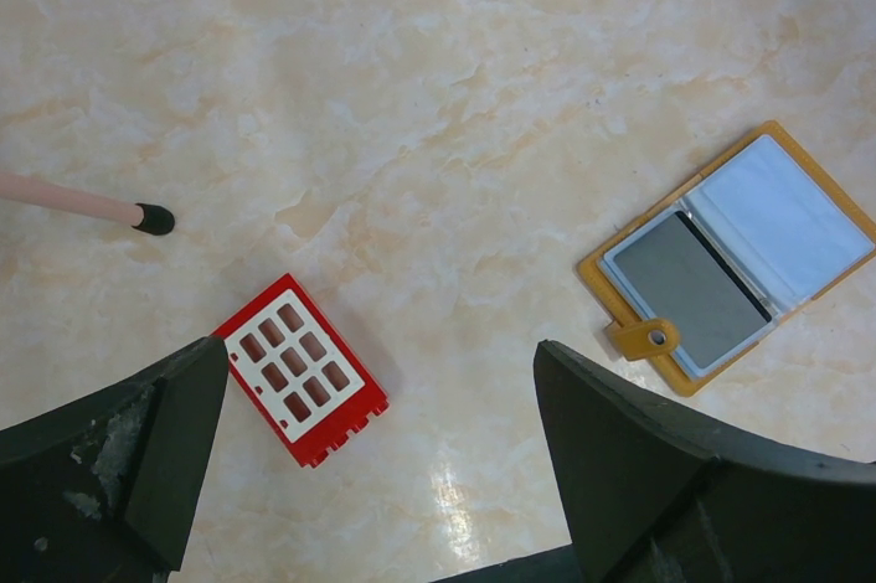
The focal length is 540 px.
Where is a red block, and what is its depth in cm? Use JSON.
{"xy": [314, 391], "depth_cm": 31.1}
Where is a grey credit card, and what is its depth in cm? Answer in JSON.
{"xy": [679, 275], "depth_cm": 32.8}
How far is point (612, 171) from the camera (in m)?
0.352
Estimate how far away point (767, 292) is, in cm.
32.3
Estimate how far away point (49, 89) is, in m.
0.388
